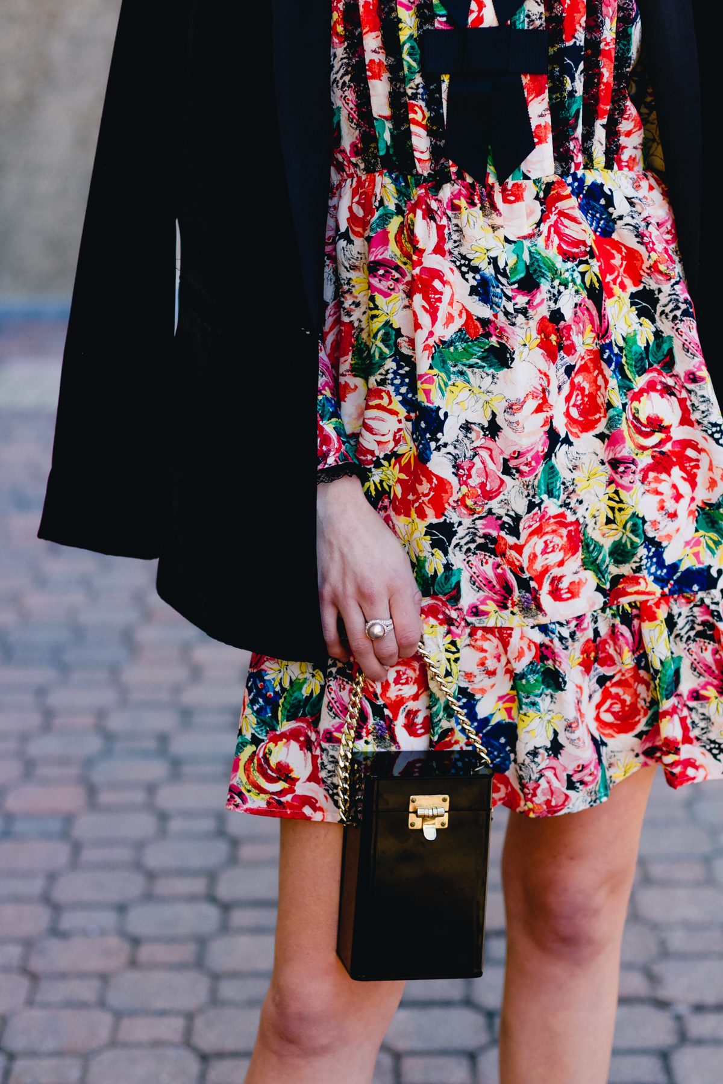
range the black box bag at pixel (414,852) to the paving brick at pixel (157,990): 3.5 feet
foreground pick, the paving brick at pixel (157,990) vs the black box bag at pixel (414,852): The black box bag
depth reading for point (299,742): 5.9 feet
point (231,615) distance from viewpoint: 5.8 feet
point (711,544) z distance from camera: 6.1 feet
